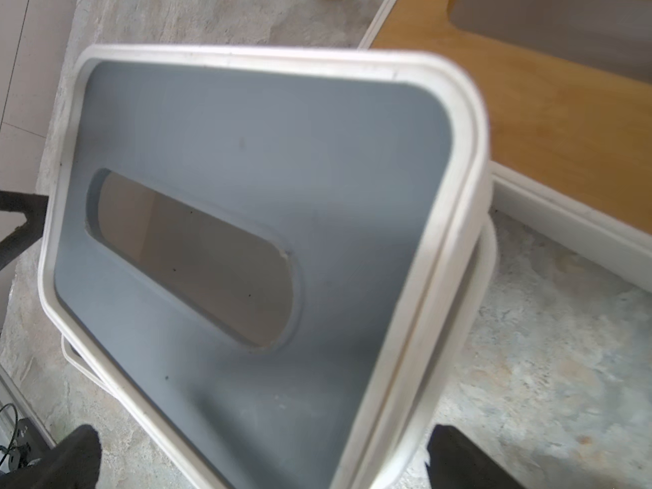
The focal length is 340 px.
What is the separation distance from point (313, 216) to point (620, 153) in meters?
0.125

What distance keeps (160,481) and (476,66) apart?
0.379m

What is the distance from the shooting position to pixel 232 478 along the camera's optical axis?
0.317ft

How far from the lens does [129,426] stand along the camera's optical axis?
31.7cm

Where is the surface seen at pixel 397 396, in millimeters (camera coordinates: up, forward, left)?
(-31, 78, -15)

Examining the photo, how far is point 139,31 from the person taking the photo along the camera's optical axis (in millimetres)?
385

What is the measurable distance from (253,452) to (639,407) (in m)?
0.182

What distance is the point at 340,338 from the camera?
0.083 m

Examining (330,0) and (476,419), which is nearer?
(476,419)

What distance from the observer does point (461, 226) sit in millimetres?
72

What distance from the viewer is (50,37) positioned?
0.487 metres

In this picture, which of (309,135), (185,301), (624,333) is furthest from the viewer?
(624,333)

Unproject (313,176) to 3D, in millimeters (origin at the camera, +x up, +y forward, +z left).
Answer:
(16, 89, 4)

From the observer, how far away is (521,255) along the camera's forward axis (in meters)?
0.205

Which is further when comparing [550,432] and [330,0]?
[330,0]

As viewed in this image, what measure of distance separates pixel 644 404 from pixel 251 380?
185mm

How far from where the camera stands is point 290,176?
9.2 cm

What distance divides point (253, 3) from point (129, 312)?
0.983ft

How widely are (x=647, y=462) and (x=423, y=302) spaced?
0.176 metres

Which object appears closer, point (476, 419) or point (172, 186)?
point (172, 186)

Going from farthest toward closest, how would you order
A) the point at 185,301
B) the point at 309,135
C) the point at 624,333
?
the point at 624,333
the point at 185,301
the point at 309,135

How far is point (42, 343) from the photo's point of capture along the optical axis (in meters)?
0.409

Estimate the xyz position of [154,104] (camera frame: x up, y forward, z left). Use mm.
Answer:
(50, 119, 66)
